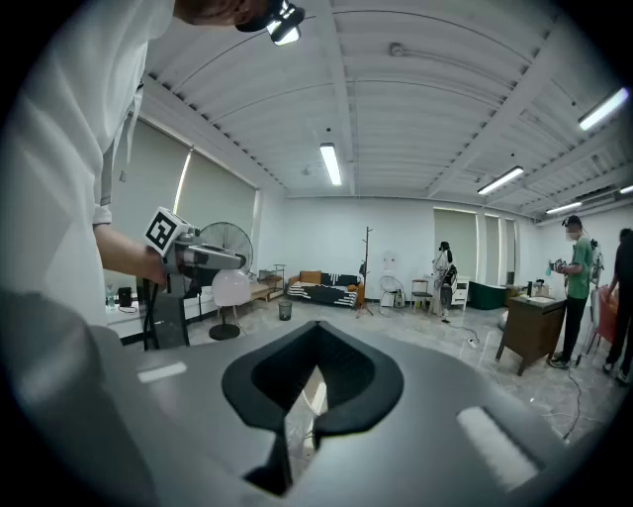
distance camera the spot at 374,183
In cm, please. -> Its depth is about 329.9 cm.
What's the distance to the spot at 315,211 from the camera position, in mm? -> Looks like 3975 mm.
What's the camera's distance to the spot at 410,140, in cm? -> Estimated at 172.0 cm.
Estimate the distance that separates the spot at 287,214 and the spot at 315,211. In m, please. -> I'd say 0.814 m.
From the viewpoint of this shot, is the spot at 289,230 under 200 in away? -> Yes.
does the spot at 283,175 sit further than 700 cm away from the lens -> No.
